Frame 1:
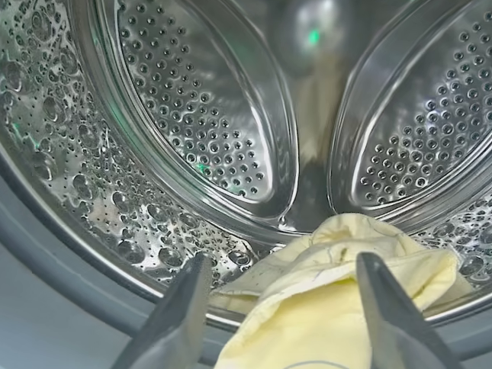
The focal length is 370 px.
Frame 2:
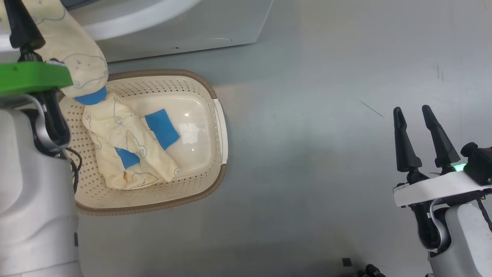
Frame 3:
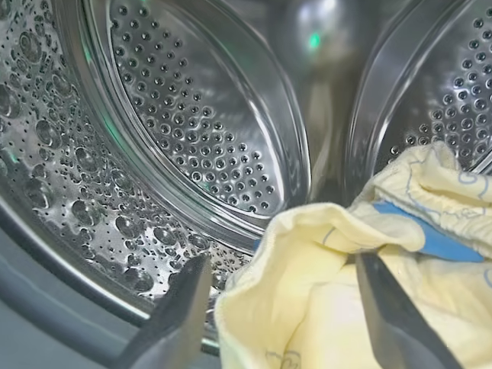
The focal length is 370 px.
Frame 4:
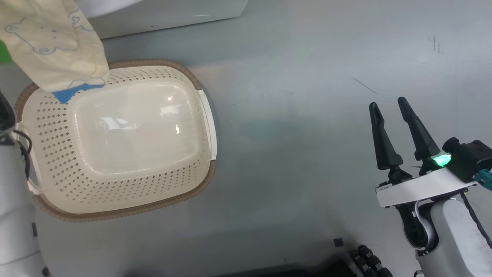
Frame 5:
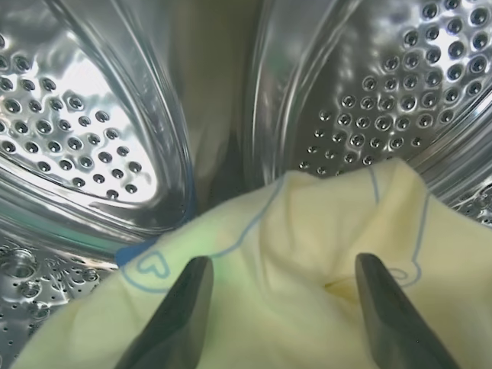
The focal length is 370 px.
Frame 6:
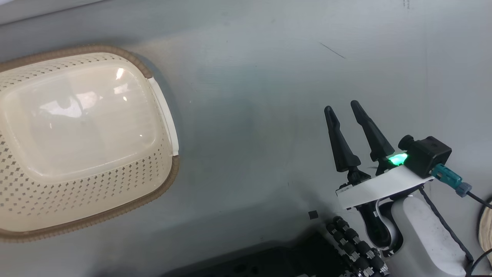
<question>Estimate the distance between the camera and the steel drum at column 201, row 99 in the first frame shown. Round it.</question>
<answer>The steel drum at column 201, row 99 in the first frame shown lies at roughly 46 centimeters from the camera.</answer>
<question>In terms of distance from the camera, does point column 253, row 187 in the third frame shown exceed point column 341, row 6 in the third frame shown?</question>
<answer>Yes.</answer>
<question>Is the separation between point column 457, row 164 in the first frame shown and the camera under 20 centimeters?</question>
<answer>No.</answer>
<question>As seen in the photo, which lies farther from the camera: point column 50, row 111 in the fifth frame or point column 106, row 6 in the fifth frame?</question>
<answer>Looking at point column 50, row 111 in the fifth frame and point column 106, row 6 in the fifth frame, the one further back is point column 50, row 111 in the fifth frame.</answer>
